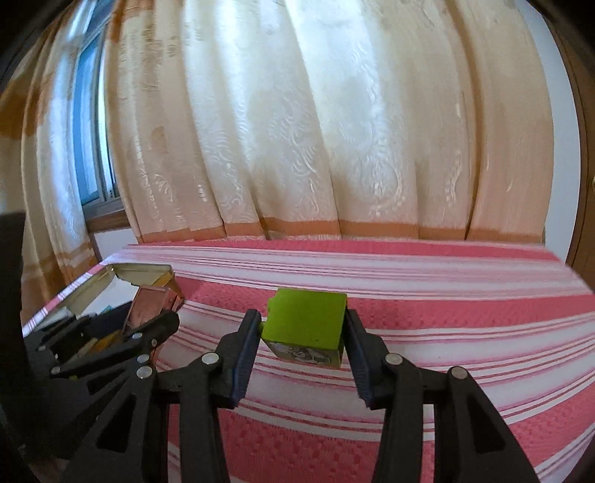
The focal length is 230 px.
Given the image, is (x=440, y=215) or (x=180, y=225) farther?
(x=180, y=225)

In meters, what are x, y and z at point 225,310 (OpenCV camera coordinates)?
(-0.093, 0.067, 0.267)

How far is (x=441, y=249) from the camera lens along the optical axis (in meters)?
0.35

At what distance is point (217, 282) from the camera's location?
1.085 feet

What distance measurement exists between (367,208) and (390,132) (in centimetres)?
14.6

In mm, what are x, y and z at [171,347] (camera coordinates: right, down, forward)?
(-142, 100, 210)

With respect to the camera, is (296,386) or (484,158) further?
(484,158)

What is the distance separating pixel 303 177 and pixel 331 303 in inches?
12.60

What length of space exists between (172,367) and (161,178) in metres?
0.44

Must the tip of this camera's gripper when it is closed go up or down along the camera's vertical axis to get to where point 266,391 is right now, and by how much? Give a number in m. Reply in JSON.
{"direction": "down", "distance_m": 0.075}

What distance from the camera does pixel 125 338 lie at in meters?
0.10

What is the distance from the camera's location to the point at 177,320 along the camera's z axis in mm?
147

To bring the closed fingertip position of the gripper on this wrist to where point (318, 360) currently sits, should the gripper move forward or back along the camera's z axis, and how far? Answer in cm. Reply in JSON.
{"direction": "back", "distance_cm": 2.1}

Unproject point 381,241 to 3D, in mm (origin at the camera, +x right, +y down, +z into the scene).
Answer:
(151, -28, 406)

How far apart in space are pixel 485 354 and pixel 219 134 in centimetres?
50.4

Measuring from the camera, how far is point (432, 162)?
1.078ft

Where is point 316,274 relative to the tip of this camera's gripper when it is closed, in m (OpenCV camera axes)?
(0.022, -0.010, 0.199)

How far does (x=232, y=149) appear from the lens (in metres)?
0.38

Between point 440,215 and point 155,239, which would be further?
point 155,239

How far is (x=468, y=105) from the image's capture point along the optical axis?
24.8 cm

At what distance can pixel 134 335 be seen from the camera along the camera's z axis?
10.3cm

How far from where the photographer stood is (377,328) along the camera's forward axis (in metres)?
0.22

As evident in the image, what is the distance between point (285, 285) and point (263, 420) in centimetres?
19.1

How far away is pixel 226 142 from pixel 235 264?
22.7cm

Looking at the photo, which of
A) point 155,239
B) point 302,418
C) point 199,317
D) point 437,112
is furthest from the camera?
point 155,239

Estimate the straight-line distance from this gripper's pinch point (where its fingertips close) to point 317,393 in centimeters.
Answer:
8.0

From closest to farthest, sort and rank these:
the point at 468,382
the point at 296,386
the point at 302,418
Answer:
the point at 468,382, the point at 302,418, the point at 296,386
